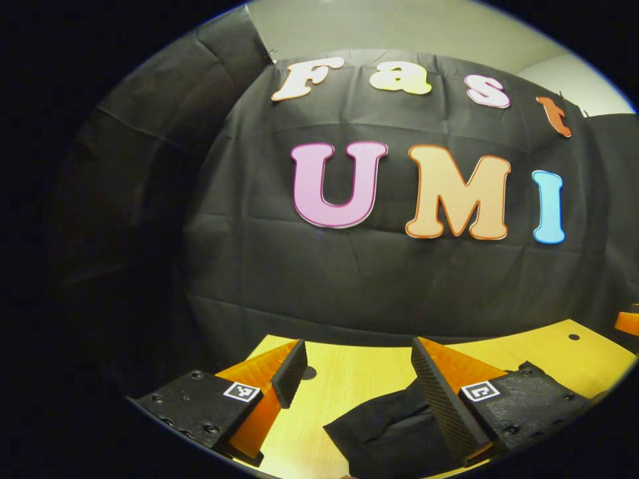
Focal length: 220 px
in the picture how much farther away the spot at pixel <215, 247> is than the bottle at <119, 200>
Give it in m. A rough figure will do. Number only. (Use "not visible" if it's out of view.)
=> not visible
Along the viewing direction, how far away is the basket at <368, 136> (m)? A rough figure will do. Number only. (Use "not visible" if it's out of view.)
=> not visible
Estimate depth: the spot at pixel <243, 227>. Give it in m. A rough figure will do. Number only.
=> 0.71
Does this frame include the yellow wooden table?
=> yep
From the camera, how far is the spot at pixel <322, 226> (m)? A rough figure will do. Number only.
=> 0.64
